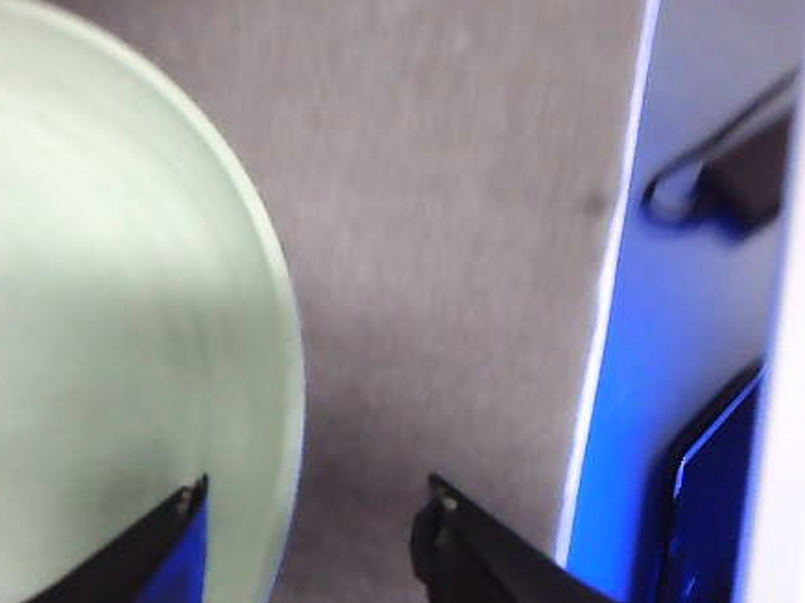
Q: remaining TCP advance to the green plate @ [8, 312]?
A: 0.088 metres more.
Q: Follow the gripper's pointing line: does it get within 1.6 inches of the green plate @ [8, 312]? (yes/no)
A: no
